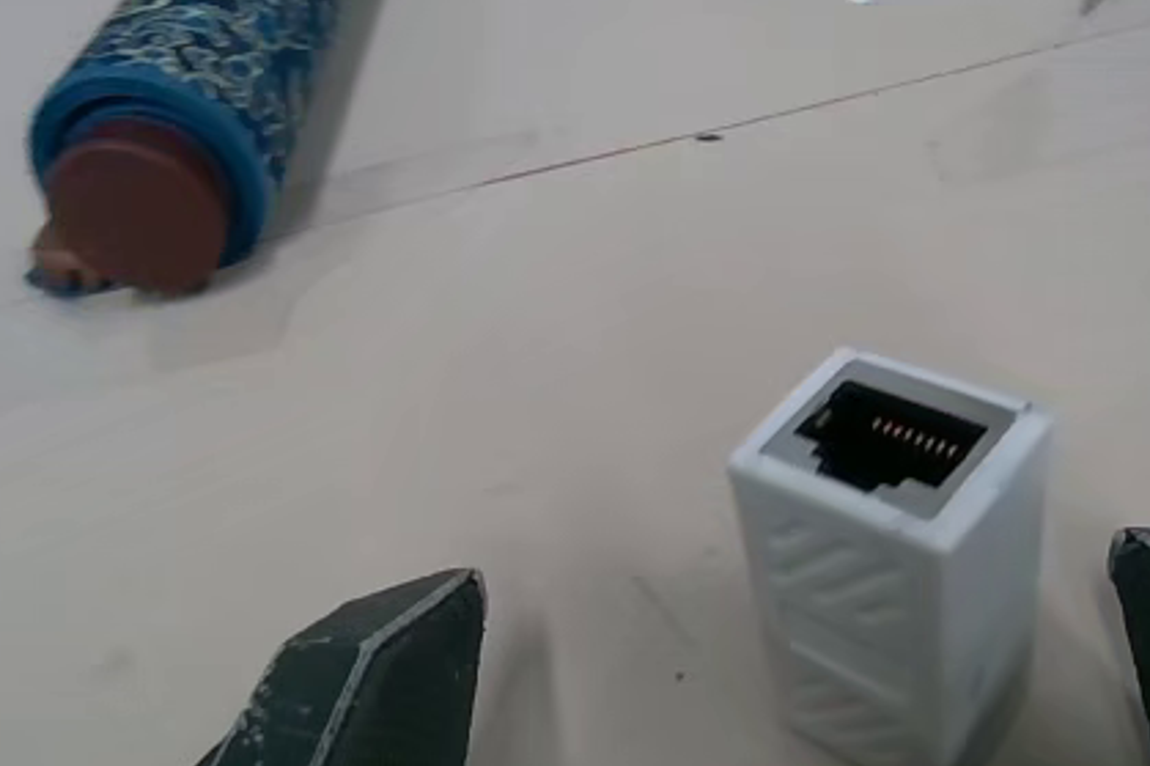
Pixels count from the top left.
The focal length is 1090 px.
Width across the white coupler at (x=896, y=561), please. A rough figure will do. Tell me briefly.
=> For the white coupler at (x=896, y=561), the width is 3 cm.
